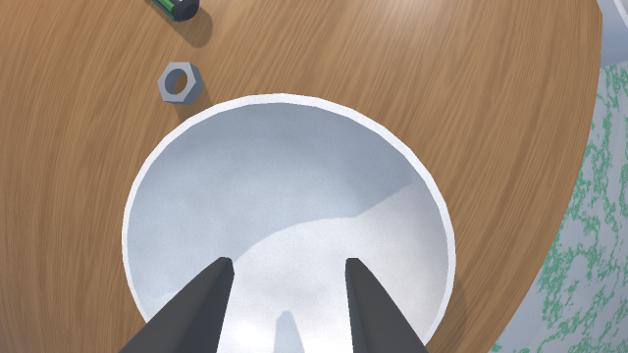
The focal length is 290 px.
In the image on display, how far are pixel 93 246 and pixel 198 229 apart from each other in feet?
0.29

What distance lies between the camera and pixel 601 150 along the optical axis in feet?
2.39

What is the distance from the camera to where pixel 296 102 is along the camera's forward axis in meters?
0.09

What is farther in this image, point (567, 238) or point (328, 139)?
point (567, 238)

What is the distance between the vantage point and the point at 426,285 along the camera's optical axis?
0.10 m

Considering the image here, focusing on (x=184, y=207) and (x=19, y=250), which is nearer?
(x=184, y=207)

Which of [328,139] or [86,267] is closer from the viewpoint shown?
[328,139]

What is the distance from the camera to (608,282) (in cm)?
77.2

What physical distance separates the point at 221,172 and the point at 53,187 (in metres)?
0.14

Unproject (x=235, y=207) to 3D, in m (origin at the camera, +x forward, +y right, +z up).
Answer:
(0.129, -0.036, -0.014)

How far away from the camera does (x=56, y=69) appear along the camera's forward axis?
5.17 inches

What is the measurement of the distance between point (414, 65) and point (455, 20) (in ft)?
0.12

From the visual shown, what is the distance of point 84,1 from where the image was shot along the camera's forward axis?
12.6cm

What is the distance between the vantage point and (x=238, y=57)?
5.01 inches

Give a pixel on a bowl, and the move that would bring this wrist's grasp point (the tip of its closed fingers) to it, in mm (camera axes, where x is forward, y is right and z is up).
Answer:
(288, 222), offset (25, -2, 14)

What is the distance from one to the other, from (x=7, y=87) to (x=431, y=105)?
32.2cm

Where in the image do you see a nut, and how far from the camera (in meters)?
(172, 78), 0.125 meters

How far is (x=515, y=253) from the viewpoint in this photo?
131 mm

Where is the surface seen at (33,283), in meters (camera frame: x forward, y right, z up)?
(0.148, -0.240, -0.092)
